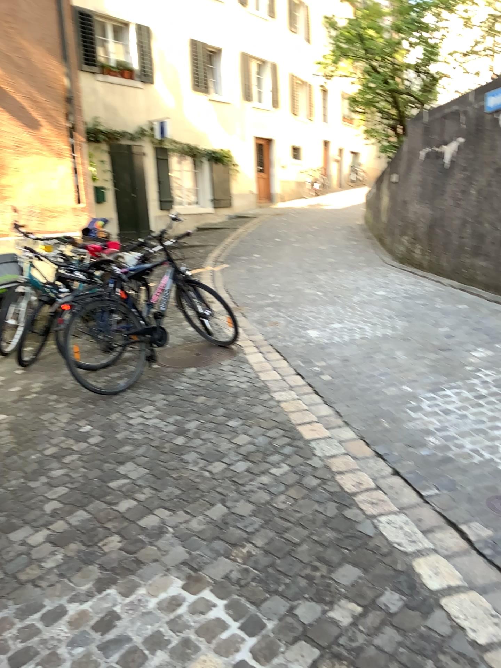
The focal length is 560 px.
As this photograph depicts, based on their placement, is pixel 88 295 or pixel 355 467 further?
pixel 88 295

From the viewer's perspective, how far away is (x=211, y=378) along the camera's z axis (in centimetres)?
419

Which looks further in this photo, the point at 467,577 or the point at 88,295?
the point at 88,295

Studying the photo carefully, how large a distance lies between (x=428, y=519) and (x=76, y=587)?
4.64 ft

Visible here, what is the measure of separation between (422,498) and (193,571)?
1045 millimetres

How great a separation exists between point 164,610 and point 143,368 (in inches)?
107

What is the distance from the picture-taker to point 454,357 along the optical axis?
14.1 ft

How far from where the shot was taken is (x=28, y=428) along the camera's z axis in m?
3.65

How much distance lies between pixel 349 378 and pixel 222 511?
181cm

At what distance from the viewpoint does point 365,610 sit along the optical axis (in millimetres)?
1809

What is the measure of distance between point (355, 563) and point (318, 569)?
0.44 ft

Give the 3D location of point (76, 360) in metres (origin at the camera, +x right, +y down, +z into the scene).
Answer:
(-1.25, 0.20, 3.94)

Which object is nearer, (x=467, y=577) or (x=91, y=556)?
(x=467, y=577)

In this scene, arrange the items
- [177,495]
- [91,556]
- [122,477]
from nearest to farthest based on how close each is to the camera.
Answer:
[91,556]
[177,495]
[122,477]

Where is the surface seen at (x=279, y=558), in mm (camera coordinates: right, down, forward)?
(105, 856, 2102)

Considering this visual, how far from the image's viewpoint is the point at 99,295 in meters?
4.14

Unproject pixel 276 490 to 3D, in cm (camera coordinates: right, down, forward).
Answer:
(12, 73, 256)

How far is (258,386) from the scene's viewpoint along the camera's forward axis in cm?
394

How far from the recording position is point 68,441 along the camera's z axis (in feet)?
11.1

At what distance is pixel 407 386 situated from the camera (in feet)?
12.4

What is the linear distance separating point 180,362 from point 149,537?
2.36m

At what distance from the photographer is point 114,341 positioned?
414cm

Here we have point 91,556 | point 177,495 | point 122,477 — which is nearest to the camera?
point 91,556
